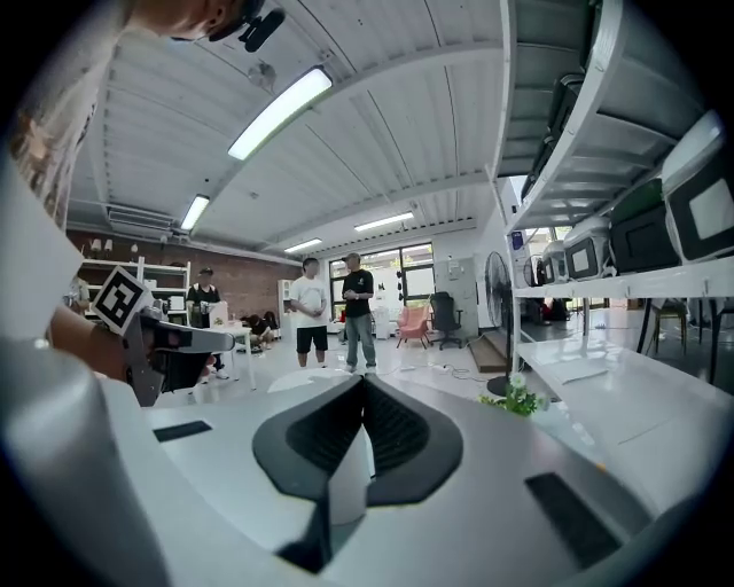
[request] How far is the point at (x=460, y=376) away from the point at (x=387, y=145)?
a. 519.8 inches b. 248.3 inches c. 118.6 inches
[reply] c
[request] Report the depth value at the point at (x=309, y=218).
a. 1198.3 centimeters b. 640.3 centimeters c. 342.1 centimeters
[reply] c
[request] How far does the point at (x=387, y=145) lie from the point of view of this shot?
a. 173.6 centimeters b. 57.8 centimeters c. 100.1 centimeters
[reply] a
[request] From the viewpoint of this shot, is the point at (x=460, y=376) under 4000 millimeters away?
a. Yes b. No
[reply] a
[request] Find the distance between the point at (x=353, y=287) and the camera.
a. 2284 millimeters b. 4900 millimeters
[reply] a
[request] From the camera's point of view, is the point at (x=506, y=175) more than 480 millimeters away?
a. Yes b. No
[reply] a
